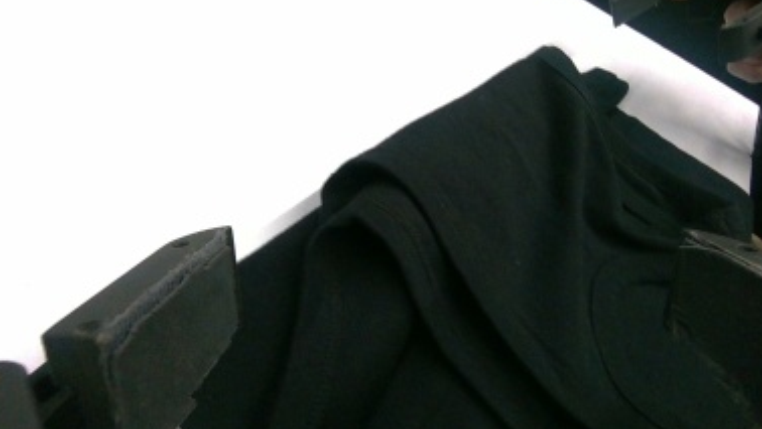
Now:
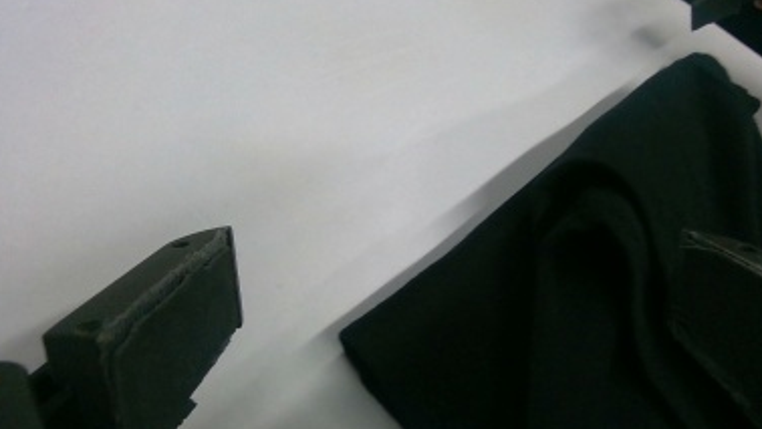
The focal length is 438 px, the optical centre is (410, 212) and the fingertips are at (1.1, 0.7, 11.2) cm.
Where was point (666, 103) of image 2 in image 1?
[498, 97]
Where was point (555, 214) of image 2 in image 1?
[331, 213]
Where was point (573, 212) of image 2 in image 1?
[341, 210]
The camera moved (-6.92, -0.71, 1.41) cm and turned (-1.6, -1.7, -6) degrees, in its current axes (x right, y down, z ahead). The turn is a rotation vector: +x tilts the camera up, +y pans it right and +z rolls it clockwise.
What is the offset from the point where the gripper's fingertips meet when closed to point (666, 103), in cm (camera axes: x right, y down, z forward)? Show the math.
Match in image 1: (498, 97)
Lens distortion: small
Corrected for the turn = (498, 97) rotated by (1.6, 1.7, 6) degrees = (525, 94)
Disparity in x = 525 − 666 = -141 px
Pixels from centre = 525 − 410 = 115 px
Depth = (focal length × move right − pixels from centre × move ahead) / disparity = (438 × (-6.92) − 115 × 1.41) / (-141) = (-3030.96 − 162.15) / (-141) = -3193.11 / (-141) = 22.6 cm
Right of the camera = (x − centre x) × depth / focal length = (666 − 410) × 22.6 / 438 = 13.2 cm
Down from the camera = (y − centre y) × depth / focal length = (103 − 212) × 22.6 / 438 = -5.6 cm
Offset = (right, down, depth) − fingertips = (13.2, -5.6, 22.6) − (1.1, 0.7, 11.2) = (12.1, -6.3, 11.4) cm
Between the fingers? no
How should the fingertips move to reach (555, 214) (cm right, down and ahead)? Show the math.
Match in image 1: (331, 213)
Lens distortion: small
Corrected for the turn = (331, 213) rotated by (1.6, 1.7, 6) degrees = (345, 193)
Disparity in x = 345 − 555 = -210 px
Pixels from centre = 345 − 410 = -65 px
Depth = (focal length × move right − pixels from centre × move ahead) / disparity = (438 × (-6.92) − (-65) × 1.41) / (-210) = (-3030.96 − (-91.65)) / (-210) = -2939.31 / (-210) = 14.0 cm
Right of the camera = (x − centre x) × depth / focal length = (555 − 410) × 14.0 / 438 = 4.6 cm
Down from the camera = (y − centre y) × depth / focal length = (214 − 212) × 14.0 / 438 = 0.1 cm
Offset = (right, down, depth) − fingertips = (4.6, 0.1, 14.0) − (1.1, 0.7, 11.2) = (3.5, -0.6, 2.8) cm
Between the fingers? no
